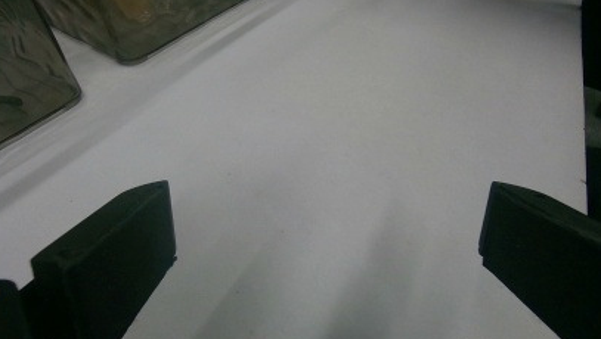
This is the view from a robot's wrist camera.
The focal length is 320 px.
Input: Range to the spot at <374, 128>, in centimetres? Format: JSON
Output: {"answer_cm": 18.7}
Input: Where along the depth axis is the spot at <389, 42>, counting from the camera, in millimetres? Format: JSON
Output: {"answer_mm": 250}
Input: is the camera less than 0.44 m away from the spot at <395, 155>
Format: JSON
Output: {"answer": true}
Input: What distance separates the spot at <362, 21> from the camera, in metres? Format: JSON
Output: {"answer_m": 0.265}
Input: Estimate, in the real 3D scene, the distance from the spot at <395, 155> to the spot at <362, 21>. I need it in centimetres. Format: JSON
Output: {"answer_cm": 14.6}
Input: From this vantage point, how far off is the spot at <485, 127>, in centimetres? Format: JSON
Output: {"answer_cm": 20.0}
